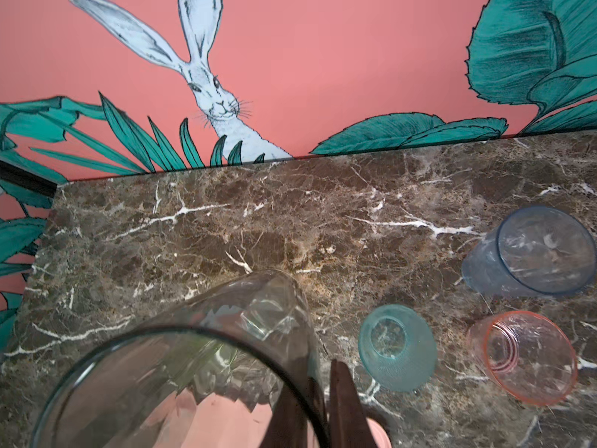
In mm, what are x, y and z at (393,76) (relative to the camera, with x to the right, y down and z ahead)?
(130, -188, 342)

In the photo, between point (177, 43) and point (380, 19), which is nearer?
point (380, 19)

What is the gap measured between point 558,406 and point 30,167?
40.32 inches

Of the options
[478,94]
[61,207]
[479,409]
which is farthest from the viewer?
[61,207]

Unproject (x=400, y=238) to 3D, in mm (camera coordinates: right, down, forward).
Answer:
(167, 22, 399)

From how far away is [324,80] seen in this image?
0.35 metres

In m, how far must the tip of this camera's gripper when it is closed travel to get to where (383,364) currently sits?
0.20

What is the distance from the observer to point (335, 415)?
0.208 feet

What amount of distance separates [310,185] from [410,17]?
26.2 cm

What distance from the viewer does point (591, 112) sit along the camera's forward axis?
0.36 meters

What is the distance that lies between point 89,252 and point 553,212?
0.76m

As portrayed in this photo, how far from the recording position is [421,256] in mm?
382

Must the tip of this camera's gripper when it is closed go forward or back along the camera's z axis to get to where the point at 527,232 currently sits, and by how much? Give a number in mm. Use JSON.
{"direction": "forward", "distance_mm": 146}

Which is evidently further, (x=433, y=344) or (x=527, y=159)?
(x=527, y=159)

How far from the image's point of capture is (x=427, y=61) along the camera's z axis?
319mm

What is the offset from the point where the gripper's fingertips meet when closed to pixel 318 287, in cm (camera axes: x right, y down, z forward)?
(2.8, 4.5, 31.8)

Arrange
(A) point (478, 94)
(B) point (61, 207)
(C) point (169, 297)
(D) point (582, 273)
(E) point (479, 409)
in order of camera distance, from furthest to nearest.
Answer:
(B) point (61, 207), (C) point (169, 297), (A) point (478, 94), (E) point (479, 409), (D) point (582, 273)

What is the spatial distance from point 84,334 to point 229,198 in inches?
14.25

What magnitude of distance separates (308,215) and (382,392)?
279mm

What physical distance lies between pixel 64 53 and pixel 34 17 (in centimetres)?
3.9

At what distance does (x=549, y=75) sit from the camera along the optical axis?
12.51 inches

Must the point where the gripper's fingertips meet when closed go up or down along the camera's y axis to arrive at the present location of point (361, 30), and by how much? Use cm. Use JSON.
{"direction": "up", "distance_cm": 26.3}

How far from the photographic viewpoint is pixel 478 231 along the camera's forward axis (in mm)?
371

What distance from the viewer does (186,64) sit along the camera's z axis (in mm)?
352

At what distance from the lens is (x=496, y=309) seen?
335 mm

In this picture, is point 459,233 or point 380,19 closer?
point 380,19

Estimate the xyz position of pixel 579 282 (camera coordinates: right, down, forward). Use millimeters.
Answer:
(257, 49, 211)
